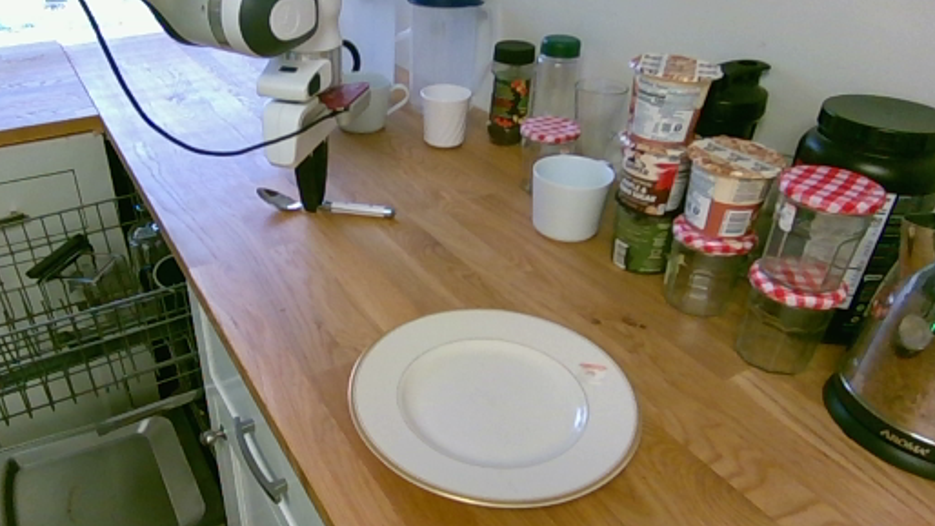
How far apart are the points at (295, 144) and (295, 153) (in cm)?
1.2
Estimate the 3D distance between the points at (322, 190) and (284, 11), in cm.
28.6
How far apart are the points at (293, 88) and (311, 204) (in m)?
0.19
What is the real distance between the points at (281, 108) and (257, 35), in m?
0.10
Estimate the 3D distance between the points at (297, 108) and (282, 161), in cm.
6.5
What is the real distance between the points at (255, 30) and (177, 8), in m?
0.11
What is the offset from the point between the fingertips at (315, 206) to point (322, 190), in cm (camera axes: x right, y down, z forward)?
1.0, -2.3, 0.0
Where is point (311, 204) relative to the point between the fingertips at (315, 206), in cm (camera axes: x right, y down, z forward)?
-0.2, 0.0, -2.8
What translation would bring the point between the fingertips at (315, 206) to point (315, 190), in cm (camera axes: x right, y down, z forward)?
0.4, -1.8, -4.0
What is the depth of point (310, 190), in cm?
92.8
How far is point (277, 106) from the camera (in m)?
0.81
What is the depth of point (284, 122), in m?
0.81
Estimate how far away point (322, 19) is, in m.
0.80
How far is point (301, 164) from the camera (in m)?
0.90
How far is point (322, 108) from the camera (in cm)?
89.7
